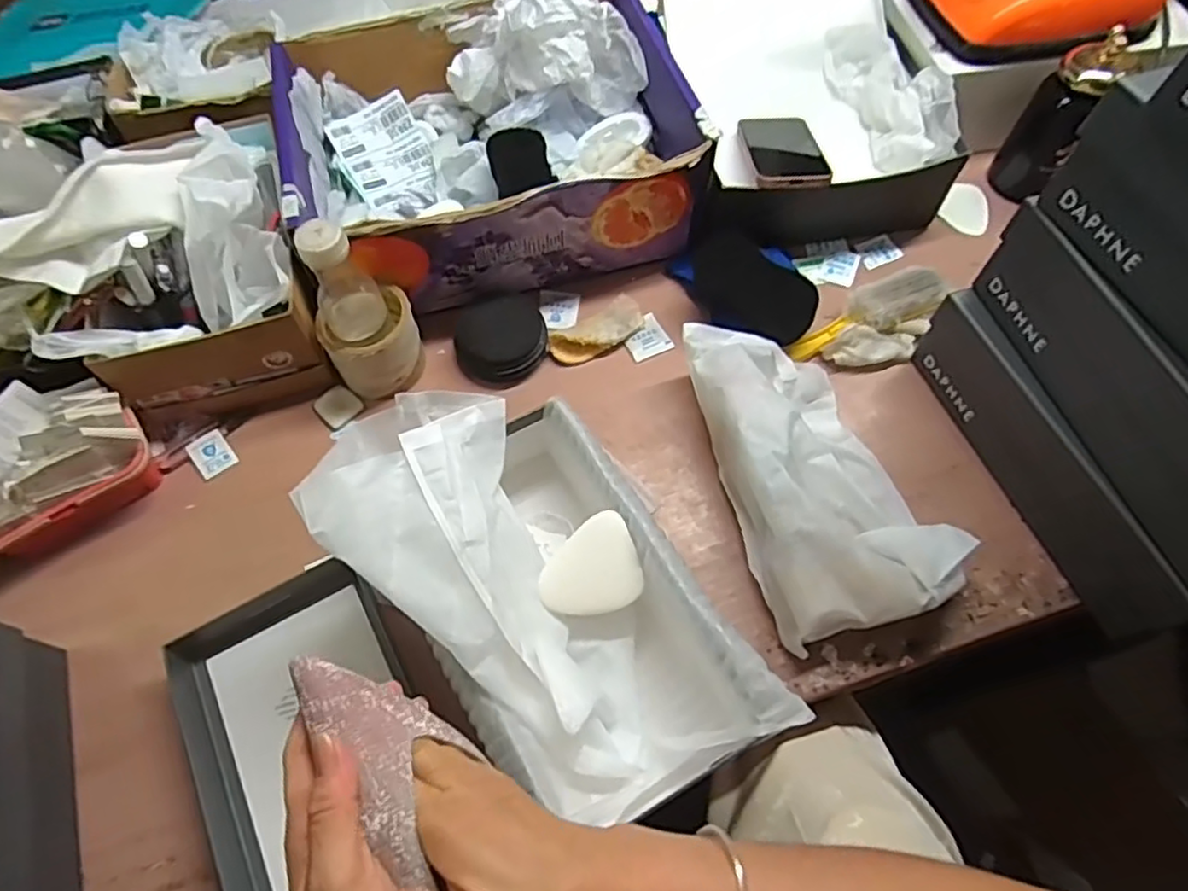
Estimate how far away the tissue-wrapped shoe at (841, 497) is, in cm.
58.5
